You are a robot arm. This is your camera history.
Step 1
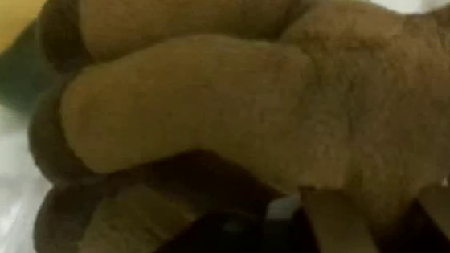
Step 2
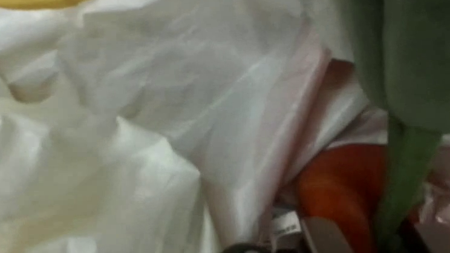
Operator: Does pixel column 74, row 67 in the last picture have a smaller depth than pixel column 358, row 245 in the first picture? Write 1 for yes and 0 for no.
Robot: 0
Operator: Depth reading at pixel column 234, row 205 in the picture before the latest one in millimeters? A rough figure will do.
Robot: approximately 134 millimeters
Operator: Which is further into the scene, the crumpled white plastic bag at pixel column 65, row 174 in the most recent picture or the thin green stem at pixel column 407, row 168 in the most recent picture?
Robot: the crumpled white plastic bag
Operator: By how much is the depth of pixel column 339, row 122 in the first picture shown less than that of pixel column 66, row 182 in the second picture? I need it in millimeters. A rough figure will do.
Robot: 45 millimeters
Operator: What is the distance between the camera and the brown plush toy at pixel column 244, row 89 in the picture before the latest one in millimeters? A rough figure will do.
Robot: approximately 120 millimeters
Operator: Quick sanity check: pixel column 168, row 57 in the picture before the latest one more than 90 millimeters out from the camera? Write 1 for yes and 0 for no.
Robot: 1
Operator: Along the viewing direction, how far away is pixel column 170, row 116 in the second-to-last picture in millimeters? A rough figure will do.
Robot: approximately 124 millimeters
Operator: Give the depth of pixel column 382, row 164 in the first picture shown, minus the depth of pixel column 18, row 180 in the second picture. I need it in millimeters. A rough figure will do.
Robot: -41 millimeters
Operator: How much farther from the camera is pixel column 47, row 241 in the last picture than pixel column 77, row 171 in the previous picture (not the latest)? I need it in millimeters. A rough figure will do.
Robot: 31 millimeters
